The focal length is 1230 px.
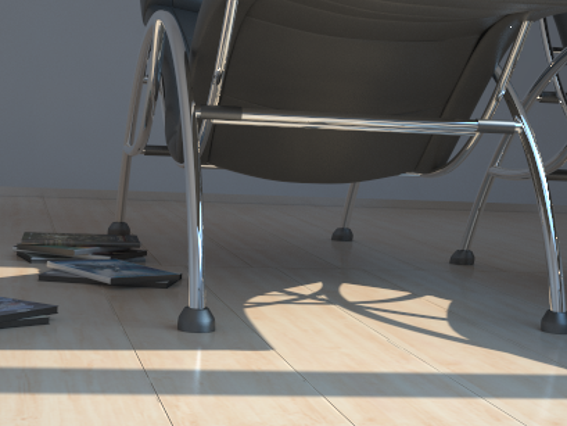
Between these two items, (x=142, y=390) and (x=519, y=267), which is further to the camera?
(x=519, y=267)

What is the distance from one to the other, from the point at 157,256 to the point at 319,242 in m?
0.77

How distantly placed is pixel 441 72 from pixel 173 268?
93 cm

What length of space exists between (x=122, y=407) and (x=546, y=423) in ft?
1.99

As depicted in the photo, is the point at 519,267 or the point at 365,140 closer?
the point at 365,140

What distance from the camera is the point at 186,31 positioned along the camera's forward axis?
356 cm

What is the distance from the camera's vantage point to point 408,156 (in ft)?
10.1

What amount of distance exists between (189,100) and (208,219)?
7.20ft

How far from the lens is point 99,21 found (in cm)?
550

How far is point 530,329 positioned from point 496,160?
0.95 m

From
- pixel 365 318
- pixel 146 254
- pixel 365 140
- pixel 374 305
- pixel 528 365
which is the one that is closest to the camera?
pixel 528 365

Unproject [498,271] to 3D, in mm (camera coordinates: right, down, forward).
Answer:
(623, 169, 3551)

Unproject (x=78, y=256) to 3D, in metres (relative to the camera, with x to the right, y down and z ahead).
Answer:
(-0.54, 0.11, 3.28)

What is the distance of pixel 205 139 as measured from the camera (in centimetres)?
277

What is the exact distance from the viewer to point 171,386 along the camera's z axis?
1.89 m

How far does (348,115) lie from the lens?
8.71 feet

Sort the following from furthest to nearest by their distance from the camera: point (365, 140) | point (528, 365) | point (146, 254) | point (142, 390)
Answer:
1. point (146, 254)
2. point (365, 140)
3. point (528, 365)
4. point (142, 390)

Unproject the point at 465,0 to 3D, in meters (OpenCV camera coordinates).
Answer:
(0.31, -0.37, 2.10)

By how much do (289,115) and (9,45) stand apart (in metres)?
3.10

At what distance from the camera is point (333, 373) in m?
2.04

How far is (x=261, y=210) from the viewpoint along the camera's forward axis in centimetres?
536

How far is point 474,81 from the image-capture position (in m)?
2.88

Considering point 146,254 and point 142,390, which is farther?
point 146,254
